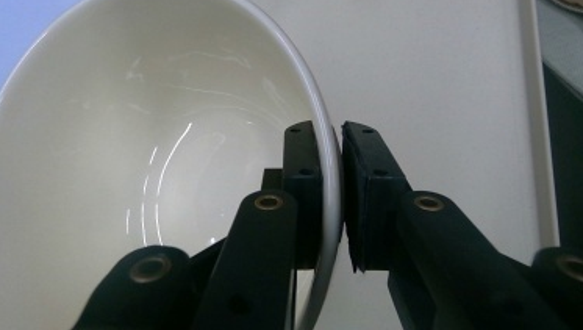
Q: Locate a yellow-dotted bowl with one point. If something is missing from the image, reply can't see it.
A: can't see it
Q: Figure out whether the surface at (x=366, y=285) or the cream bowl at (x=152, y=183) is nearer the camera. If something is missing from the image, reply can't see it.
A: the cream bowl at (x=152, y=183)
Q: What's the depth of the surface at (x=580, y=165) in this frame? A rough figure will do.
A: 237 mm
